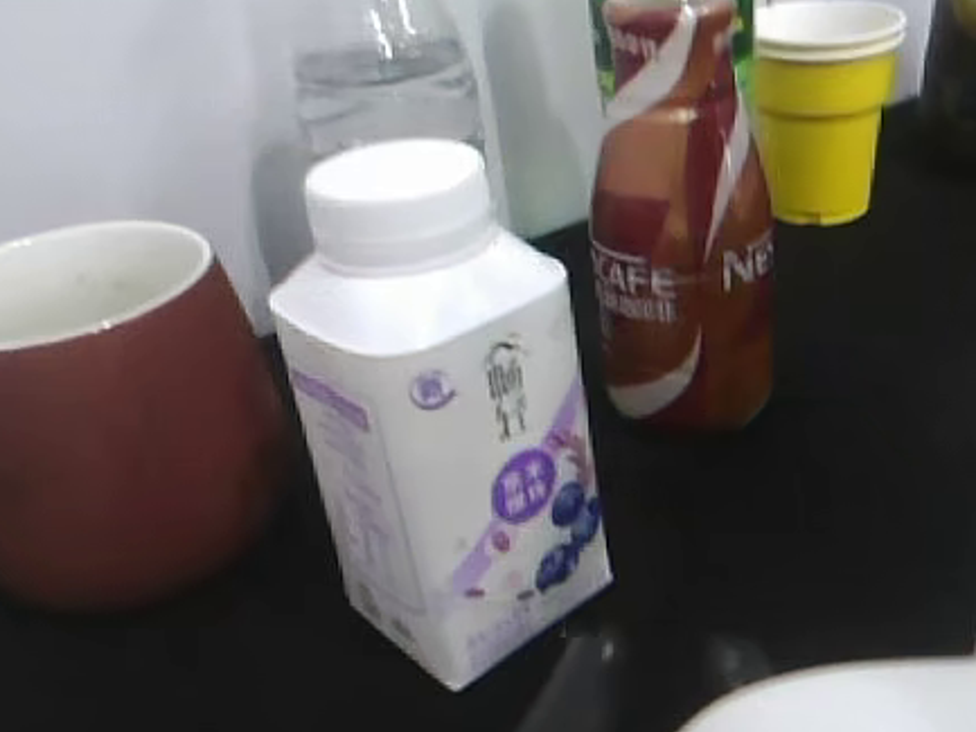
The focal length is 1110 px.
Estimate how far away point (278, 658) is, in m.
0.28
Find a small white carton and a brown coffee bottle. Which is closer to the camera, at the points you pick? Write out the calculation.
Small white carton: pixel (449, 413), depth ≈ 23.7 cm
Brown coffee bottle: pixel (681, 199), depth ≈ 31.8 cm
Compare the depths: 23.7 < 31.8
Closer to the camera: small white carton
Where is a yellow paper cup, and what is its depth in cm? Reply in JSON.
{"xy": [826, 95], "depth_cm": 47.2}
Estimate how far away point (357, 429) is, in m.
0.24
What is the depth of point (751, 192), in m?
0.33
